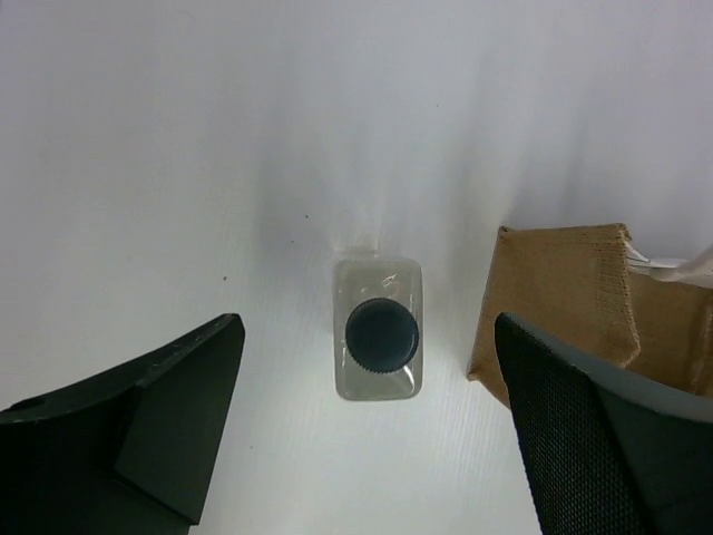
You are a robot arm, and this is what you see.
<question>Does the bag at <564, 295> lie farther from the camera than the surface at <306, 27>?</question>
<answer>no</answer>
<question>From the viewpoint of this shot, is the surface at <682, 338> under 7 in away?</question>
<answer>no</answer>
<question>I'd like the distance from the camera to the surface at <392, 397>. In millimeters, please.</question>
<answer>Close to 225 mm.</answer>
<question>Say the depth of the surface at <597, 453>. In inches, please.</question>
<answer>Approximately 3.2 in.</answer>
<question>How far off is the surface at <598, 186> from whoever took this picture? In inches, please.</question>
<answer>Roughly 15.6 in.</answer>
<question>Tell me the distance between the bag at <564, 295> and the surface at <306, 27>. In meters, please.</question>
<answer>They're about 0.302 m apart.</answer>
